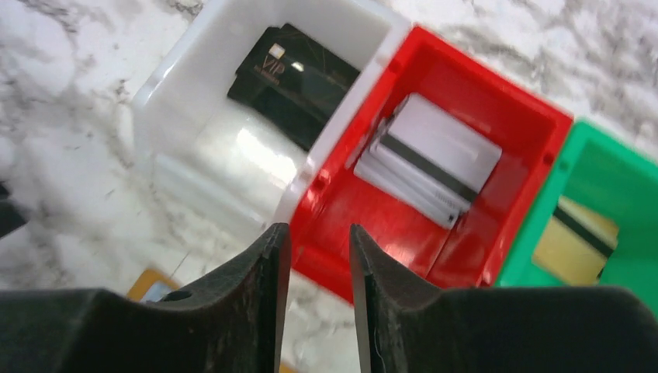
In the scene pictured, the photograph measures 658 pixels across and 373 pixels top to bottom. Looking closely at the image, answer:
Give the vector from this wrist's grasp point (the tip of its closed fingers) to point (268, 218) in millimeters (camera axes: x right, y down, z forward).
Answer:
(-37, 1, 77)

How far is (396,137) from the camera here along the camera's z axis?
265 millimetres

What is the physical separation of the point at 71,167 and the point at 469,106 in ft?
1.050

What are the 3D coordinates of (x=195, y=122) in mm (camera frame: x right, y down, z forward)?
(-109, -53, 269)

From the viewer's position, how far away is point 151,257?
266 mm

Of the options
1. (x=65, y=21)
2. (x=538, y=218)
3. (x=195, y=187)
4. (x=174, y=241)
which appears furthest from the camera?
(x=65, y=21)

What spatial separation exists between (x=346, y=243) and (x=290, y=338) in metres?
0.085

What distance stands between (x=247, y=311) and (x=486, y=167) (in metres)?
0.237

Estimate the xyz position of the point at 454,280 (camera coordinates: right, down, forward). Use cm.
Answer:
(8.2, 6.1, 22.2)

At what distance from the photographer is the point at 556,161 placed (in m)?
0.207

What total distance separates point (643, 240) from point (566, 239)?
49 mm

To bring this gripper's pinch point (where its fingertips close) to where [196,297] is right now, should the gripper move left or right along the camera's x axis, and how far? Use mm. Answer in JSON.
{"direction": "left", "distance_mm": 23}

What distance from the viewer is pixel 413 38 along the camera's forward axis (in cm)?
21.5

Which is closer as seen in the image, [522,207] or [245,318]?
[245,318]

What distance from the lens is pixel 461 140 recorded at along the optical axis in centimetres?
26.7

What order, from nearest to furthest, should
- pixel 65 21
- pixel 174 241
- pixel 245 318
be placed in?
pixel 245 318
pixel 174 241
pixel 65 21

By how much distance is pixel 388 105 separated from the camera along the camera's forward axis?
0.780 ft

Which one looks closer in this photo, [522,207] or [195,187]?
[522,207]

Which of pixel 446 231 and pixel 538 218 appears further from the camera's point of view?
pixel 446 231

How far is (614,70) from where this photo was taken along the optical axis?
0.305m

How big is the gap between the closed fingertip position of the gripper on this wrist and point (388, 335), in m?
0.093

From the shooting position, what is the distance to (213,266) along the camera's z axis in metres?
0.267

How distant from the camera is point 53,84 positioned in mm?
285

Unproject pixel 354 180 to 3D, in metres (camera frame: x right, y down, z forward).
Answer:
(0.020, -0.006, 0.279)

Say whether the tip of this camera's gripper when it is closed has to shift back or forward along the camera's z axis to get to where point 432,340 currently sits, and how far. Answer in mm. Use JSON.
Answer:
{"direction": "back", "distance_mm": 105}

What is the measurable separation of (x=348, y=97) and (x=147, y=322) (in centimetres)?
18.5

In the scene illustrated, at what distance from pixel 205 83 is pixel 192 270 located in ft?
0.472
